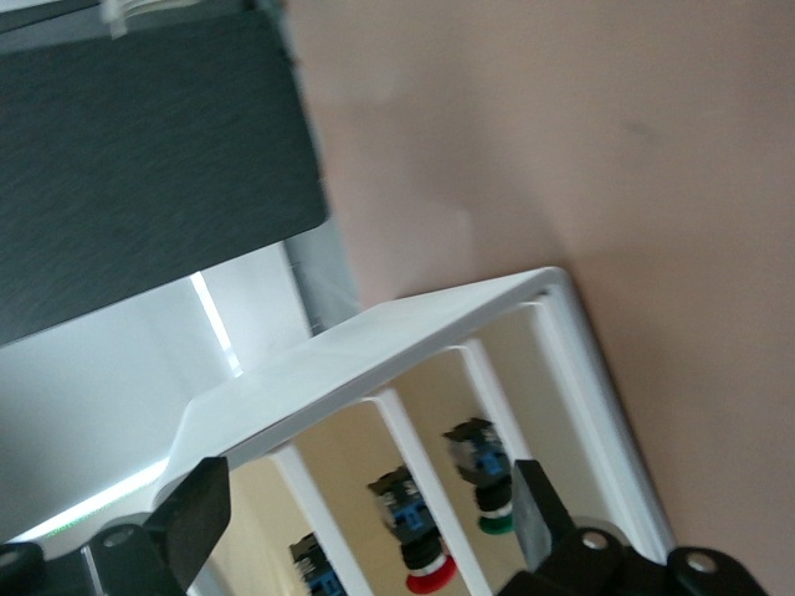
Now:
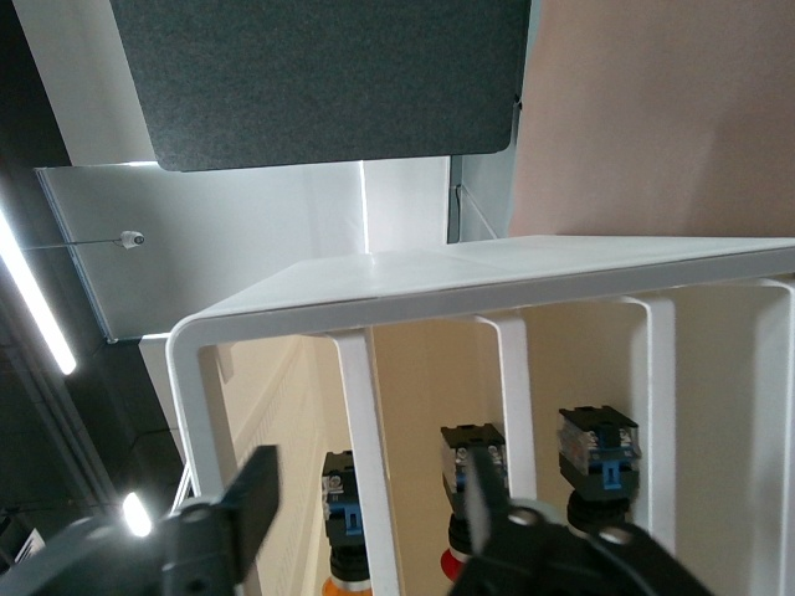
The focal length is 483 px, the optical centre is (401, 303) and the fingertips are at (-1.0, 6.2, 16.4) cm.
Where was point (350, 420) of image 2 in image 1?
[305, 507]
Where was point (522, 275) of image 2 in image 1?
[379, 361]
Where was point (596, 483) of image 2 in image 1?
[485, 473]
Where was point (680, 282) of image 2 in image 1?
[475, 326]
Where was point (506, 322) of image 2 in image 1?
[381, 393]
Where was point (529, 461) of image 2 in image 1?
[435, 480]
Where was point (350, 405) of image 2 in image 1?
[301, 495]
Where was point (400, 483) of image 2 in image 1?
[354, 541]
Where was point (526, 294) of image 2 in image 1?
[387, 372]
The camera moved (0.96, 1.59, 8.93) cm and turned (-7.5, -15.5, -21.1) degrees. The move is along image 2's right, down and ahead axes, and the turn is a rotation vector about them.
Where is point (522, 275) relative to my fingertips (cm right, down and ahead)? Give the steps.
In image 1: (379, 361)
Lens distortion: small
With the camera's turn undone = (379, 361) rotated by (7.5, 15.5, 21.1) degrees = (500, 311)
Disparity in y = 311 - 275 = 36 px
Pixels from centre = 311 - 303 = 8 px
Depth = (focal length × move down - pixels from centre × move ahead) / disparity = (483 × 1.59 - 8 × 8.93) / 36 = (767.97 - 71.44) / 36 = 696.53 / 36 = 19.3 cm
Right of the camera = (x - centre x) × depth / focal length = (522 - 401) × 19.3 / 483 = 4.8 cm
Down from the camera = (y - centre y) × depth / focal length = (275 - 303) × 19.3 / 483 = -1.1 cm
From the fingertips = (right, down, depth) - fingertips = (4.8, -1.1, 19.3) - (-1.0, 6.2, 16.4) = (5.8, -7.3, 2.9) cm
Between the fingers? no
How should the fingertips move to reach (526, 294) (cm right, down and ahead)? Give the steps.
In image 1: (387, 372)
Lens distortion: small
With the camera's turn undone = (387, 372) rotated by (7.5, 15.5, 21.1) degrees = (504, 325)
Disparity in y = 325 - 294 = 31 px
Pixels from centre = 325 - 303 = 22 px
Depth = (focal length × move down - pixels from centre × move ahead) / disparity = (483 × 1.59 - 22 × 8.93) / 31 = (767.97 - 196.46) / 31 = 571.51 / 31 = 18.4 cm
Right of the camera = (x - centre x) × depth / focal length = (526 - 401) × 18.4 / 483 = 4.8 cm
Down from the camera = (y - centre y) × depth / focal length = (294 - 303) × 18.4 / 483 = -0.3 cm
From the fingertips = (right, down, depth) - fingertips = (4.8, -0.3, 18.4) - (-1.0, 6.2, 16.4) = (5.8, -6.5, 2.0) cm
Between the fingers? no
